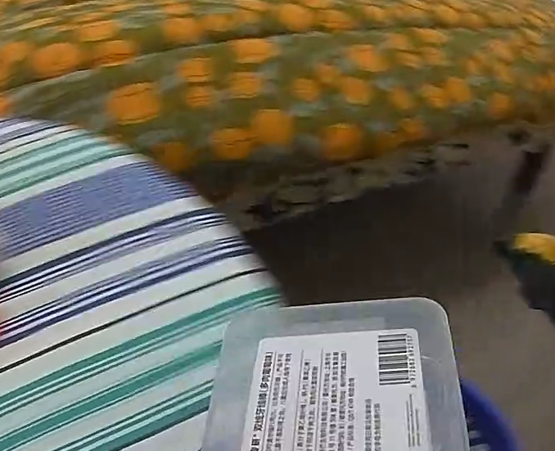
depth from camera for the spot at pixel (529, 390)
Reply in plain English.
From the viewpoint of this photo, the spot at pixel (529, 390) is 75.0 centimetres away.
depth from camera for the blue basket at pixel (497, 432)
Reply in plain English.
From the viewpoint of this photo, the blue basket at pixel (497, 432) is 41.9 centimetres away.
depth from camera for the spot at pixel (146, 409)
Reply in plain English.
From the viewpoint of this photo, the spot at pixel (146, 409) is 19.2 centimetres away.
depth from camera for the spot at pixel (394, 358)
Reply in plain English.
From the viewpoint of this photo, the spot at pixel (394, 358) is 11.1 centimetres away.
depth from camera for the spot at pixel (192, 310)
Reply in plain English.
From the viewpoint of this photo, the spot at pixel (192, 310) is 23.5 centimetres away.
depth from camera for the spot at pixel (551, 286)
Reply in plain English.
From the viewpoint of this photo, the spot at pixel (551, 286) is 16.3 centimetres away.
